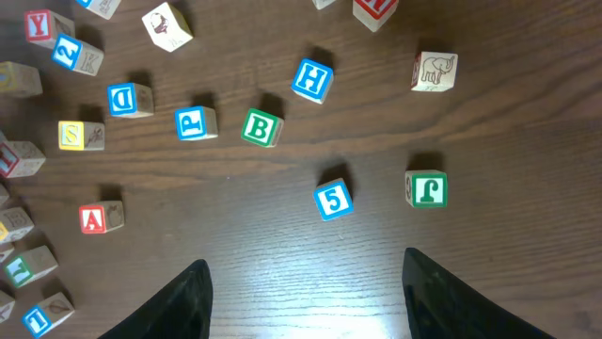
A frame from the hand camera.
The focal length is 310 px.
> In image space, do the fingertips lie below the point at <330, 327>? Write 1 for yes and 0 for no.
0
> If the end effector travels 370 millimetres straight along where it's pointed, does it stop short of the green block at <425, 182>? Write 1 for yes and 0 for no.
0
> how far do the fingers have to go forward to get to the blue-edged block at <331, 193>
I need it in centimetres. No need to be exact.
Roughly 18 centimetres
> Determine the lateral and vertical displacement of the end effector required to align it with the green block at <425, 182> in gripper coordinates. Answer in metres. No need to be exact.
Right by 0.11 metres; down by 0.05 metres
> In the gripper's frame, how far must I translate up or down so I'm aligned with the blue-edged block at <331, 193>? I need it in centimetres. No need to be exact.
Down by 7 centimetres
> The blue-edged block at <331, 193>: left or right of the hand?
Right
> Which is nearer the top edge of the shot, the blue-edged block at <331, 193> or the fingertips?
The blue-edged block at <331, 193>
